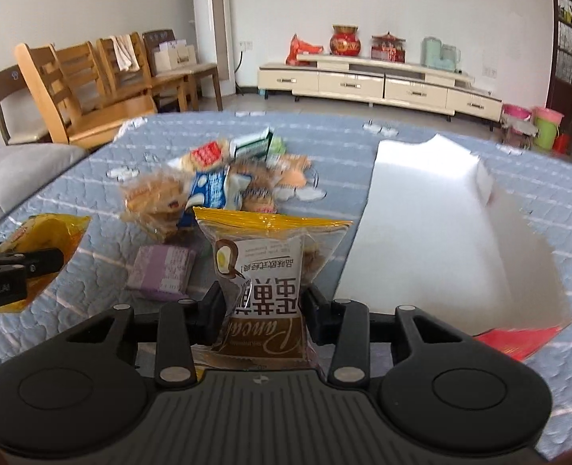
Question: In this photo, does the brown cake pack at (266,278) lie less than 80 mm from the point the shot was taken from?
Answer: no

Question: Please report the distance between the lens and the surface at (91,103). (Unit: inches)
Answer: 47.4 in

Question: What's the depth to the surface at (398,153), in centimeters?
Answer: 37.0 cm

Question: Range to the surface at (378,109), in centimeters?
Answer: 219.0 cm

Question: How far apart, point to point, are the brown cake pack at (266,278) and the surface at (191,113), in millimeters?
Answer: 579 mm

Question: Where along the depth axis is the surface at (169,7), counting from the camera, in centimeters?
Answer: 177.6 cm

